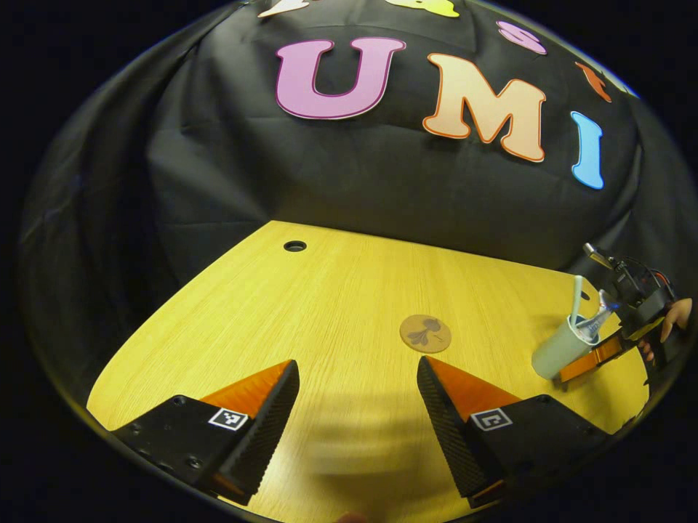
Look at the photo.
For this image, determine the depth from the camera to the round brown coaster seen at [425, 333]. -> 33.2 cm
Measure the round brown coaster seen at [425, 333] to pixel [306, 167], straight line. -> 51.0 cm
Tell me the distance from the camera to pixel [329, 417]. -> 20.6 cm
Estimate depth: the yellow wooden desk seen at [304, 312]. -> 35.9 cm
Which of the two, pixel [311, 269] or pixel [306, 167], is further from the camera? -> pixel [306, 167]
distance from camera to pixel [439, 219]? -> 57.8 cm
